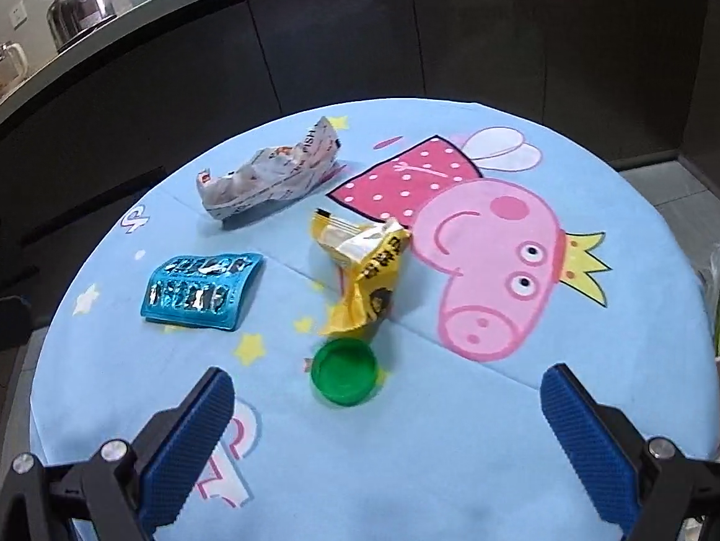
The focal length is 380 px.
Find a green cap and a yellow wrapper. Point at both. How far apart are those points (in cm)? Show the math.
Green cap: at (344, 364), depth ≈ 20.9 cm
Yellow wrapper: at (368, 252), depth ≈ 21.9 cm
Difference across the image ≈ 6.4 cm
Depth difference = 21.9 - 20.9 = 1.0 cm
Distance = sqrt(difference across the image^2 + depth difference^2) = sqrt(6.4^2 + 1.0^2) = 6.5 cm
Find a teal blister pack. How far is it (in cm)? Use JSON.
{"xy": [189, 291], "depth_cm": 25.4}
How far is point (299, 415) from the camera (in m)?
0.193
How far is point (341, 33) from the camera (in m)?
0.711
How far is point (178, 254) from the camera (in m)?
0.307
